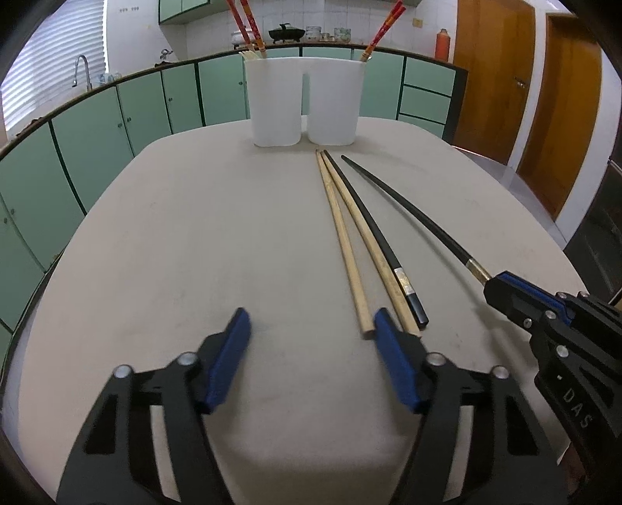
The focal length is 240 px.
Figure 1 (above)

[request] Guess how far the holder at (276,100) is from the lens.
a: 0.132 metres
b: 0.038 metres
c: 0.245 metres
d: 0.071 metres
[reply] c
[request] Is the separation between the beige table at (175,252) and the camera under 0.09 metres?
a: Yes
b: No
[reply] b
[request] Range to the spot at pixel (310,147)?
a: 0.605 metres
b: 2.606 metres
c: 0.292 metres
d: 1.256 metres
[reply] c
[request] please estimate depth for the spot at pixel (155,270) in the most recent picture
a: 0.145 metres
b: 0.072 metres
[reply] a
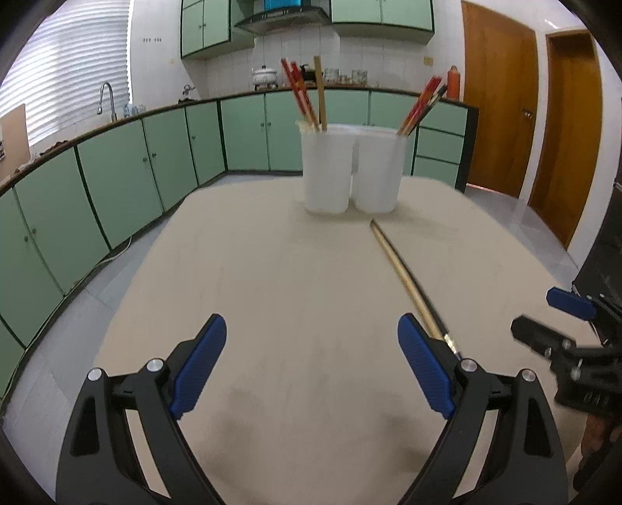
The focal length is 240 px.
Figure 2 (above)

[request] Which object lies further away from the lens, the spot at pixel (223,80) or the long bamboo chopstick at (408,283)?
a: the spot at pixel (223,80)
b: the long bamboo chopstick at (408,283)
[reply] a
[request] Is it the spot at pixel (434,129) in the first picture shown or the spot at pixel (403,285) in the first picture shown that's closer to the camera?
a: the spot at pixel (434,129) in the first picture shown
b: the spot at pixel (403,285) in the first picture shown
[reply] b
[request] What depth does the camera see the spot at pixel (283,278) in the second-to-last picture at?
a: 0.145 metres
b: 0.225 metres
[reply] a
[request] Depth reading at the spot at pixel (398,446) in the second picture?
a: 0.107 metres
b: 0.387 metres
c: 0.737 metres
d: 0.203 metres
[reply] a
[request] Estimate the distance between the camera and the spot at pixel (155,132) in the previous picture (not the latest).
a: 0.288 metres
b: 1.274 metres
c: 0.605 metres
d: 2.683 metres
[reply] b
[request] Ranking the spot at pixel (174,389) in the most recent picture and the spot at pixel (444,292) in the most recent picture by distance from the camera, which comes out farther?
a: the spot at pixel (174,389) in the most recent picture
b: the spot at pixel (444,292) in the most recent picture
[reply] b
